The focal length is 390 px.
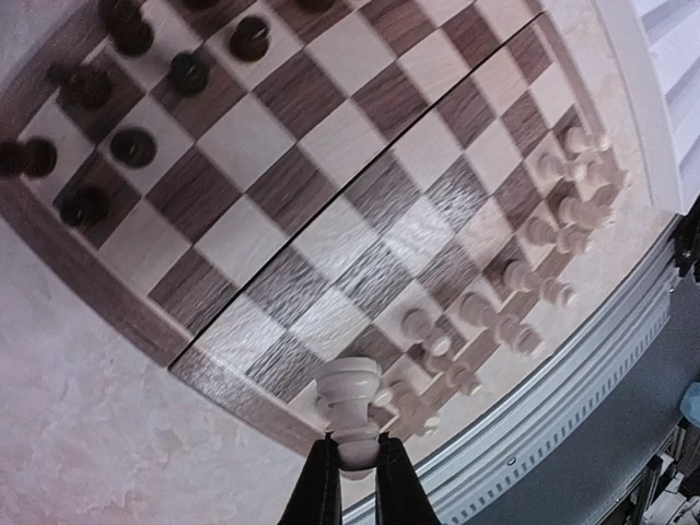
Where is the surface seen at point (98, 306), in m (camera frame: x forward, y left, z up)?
(0.144, 0.110, -0.019)

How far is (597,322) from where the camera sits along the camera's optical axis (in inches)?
12.03

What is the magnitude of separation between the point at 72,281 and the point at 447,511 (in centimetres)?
34.7

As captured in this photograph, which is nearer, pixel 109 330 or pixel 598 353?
pixel 109 330

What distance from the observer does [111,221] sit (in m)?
0.138

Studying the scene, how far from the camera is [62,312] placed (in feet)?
0.526

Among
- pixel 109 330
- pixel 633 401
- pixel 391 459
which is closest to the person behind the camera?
pixel 391 459

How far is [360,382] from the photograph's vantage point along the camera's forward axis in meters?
0.096

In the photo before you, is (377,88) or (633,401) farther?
(633,401)

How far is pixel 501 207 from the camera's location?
0.201 m

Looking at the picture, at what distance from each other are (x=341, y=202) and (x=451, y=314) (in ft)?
0.294

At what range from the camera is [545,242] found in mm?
205

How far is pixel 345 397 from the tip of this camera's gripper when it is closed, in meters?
0.016

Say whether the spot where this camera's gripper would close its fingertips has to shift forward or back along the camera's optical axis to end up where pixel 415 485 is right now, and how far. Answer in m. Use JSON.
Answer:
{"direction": "back", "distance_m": 0.025}

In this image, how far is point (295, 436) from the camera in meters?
0.196

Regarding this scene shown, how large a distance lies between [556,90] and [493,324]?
144mm

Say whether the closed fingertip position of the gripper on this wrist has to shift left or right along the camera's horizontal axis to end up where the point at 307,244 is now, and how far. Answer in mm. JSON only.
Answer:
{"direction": "left", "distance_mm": 20}

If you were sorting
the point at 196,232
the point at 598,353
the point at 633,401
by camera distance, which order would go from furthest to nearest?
the point at 633,401, the point at 598,353, the point at 196,232

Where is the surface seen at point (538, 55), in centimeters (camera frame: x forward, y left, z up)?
(18.4, -10.9, 12.1)

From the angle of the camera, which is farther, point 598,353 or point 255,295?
point 598,353

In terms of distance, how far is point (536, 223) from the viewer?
0.209m

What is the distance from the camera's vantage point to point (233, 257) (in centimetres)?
16.0

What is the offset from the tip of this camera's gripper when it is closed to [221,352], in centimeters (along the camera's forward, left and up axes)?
(7.5, 6.1, 0.9)

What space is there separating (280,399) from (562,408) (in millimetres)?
283

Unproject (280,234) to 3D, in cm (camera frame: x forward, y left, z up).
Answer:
(16.4, 3.0, 1.2)

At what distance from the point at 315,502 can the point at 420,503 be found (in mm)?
20

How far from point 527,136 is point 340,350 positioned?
0.156 metres
